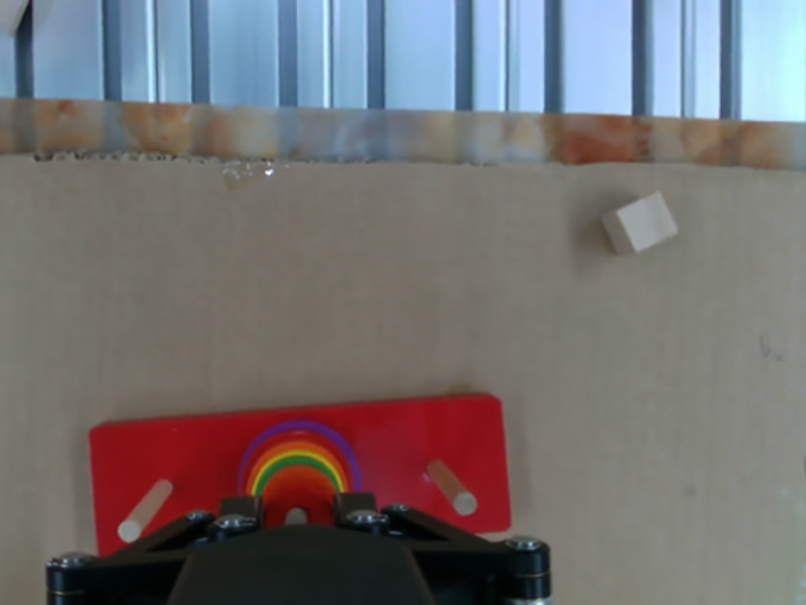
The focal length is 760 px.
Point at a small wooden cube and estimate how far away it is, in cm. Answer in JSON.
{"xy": [638, 224], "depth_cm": 32.1}
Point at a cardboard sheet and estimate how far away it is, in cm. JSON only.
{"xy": [12, 299], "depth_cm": 34.4}
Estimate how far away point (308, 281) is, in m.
0.343
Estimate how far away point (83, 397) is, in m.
0.344
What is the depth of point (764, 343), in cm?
34.2
